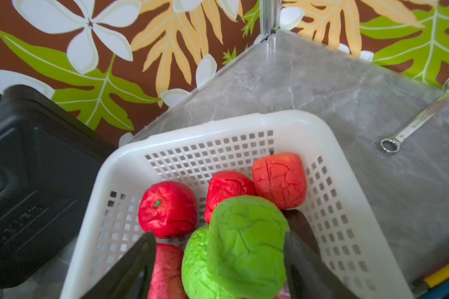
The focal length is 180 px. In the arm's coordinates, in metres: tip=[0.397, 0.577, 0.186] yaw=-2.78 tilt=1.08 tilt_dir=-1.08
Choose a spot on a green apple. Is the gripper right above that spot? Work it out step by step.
Green apple: at (248, 242)
Going straight down, the gripper lands at: (246, 258)
Error right in the picture ≈ 0.015 m
Error up in the picture ≈ 0.002 m
Picture right, in the arm's axes = (cos(yaw), sin(yaw)) = (cos(-2.78), sin(-2.78)) = (-0.935, -0.354)
Picture up, in the arm's axes = (-sin(yaw), cos(yaw)) = (0.354, -0.935)
Move = error right × picture right + error up × picture up = 0.015 × (-0.935, -0.354) + 0.002 × (0.354, -0.935) = (-0.013, -0.007) m
Goal = tip + move = (0.397, 0.577) + (-0.013, -0.007) = (0.384, 0.570) m
Length of the move = √((-0.013)² + (-0.007)²) = 0.015 m
Lined up (within 0.02 m)? 0.015 < 0.02, so yes
